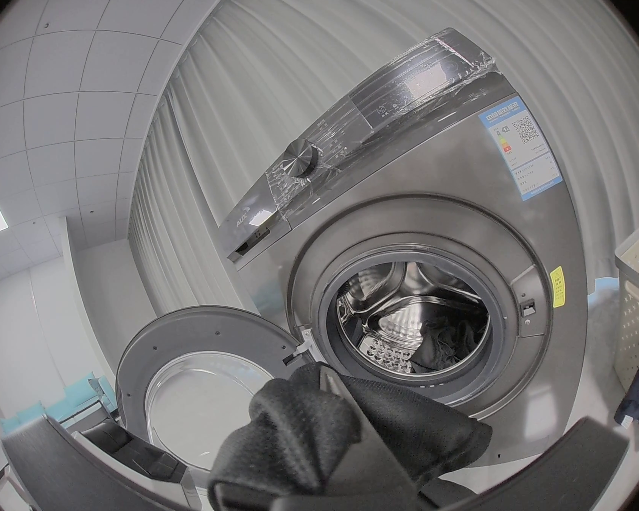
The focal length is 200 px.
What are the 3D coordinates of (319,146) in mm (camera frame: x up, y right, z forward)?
(156, 0, 263)

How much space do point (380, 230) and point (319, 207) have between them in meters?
0.09

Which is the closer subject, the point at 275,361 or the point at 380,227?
the point at 380,227

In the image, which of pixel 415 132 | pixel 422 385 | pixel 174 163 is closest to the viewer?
pixel 415 132

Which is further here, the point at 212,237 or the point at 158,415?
the point at 212,237

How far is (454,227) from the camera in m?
0.22

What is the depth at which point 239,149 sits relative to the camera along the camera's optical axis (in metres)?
1.00

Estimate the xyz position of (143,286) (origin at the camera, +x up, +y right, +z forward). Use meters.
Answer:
(-0.543, -3.230, 2.796)

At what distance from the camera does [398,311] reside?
584 millimetres

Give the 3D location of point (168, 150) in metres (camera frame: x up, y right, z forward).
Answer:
(1.003, -1.399, 1.416)

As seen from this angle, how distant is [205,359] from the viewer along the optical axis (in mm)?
294

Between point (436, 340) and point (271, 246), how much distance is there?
1.443 ft

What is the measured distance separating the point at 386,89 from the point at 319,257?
264 mm

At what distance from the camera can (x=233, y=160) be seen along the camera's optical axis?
3.386 ft

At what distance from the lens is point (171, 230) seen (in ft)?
5.31

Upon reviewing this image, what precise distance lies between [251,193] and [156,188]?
218.4 centimetres

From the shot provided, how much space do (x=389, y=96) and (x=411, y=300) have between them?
0.52 meters

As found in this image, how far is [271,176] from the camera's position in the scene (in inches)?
12.80

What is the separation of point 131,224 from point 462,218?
13.796 ft

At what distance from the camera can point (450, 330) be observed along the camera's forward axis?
1.344ft

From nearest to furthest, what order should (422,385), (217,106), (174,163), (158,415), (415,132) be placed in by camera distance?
(415,132)
(158,415)
(422,385)
(217,106)
(174,163)

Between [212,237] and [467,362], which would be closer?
[467,362]

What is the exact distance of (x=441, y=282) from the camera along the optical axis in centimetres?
48.4
